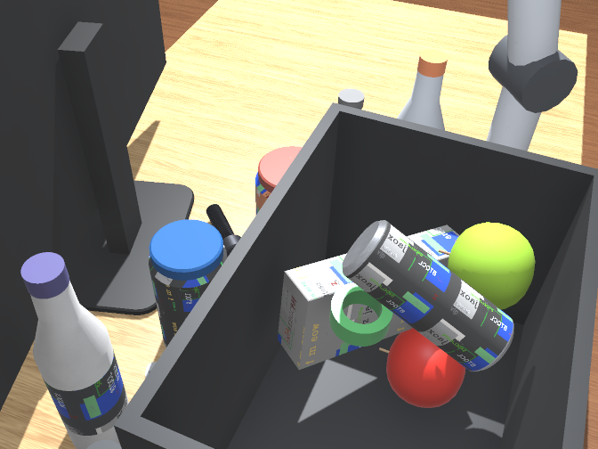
I'd like the distance from the camera to the monitor @ (17, 170). Tell me briefly.
=> 51.6 cm from the camera.
Tell me how far into the scene the bottle @ (74, 355) sits, measured from the camera. Tell me briefly.
=> It's 48.3 cm away.
Let me know whether point (98, 363) is farther from the camera than 20 cm. Answer yes or no.
=> Yes.
Camera-to-can @ (428, 297) range? Tell me briefly.
=> Its depth is about 46.5 cm.
